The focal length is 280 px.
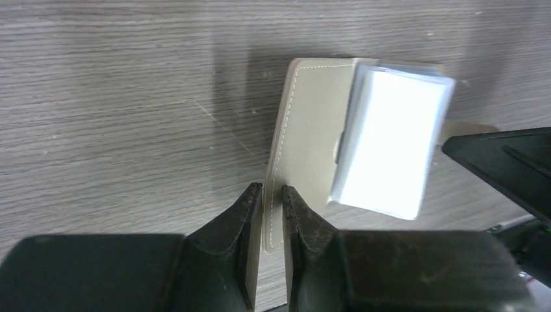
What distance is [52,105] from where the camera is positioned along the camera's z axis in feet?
0.428

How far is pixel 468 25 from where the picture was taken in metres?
0.203

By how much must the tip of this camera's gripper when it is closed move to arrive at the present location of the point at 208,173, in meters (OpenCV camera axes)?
(-0.038, -0.008, 0.023)

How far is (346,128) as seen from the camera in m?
0.187

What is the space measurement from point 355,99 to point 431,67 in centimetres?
7.3

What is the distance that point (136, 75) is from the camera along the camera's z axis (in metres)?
0.139

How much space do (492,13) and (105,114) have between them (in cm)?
27.1

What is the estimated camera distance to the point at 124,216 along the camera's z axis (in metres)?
0.163

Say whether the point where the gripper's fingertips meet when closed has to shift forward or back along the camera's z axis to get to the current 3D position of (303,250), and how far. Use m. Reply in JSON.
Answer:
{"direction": "back", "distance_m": 0.081}

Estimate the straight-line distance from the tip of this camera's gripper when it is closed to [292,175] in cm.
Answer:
1.7

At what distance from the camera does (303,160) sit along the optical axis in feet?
0.533

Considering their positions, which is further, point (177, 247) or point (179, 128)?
point (179, 128)

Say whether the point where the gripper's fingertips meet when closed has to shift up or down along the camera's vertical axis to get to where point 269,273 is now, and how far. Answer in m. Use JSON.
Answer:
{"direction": "down", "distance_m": 0.074}

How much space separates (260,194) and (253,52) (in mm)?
78

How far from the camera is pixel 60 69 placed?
0.416 ft

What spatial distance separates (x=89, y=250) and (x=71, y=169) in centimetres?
13.9

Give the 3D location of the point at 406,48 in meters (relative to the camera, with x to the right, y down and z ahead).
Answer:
(0.090, -0.075, 0.191)

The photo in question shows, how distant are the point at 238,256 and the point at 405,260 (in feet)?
0.172

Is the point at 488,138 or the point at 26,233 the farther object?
the point at 488,138

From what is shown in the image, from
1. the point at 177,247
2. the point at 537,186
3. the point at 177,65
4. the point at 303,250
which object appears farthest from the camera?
the point at 537,186

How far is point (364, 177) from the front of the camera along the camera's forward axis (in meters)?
0.191

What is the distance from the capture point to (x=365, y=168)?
189 mm

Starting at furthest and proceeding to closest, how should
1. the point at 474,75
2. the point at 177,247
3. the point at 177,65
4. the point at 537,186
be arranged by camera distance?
the point at 474,75 → the point at 537,186 → the point at 177,65 → the point at 177,247

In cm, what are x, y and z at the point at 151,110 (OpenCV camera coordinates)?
(-6.5, -2.5, 14.7)

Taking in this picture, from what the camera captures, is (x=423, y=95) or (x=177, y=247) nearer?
(x=177, y=247)

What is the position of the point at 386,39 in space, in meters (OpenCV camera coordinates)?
(0.073, -0.077, 0.183)

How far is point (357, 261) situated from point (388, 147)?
0.543ft
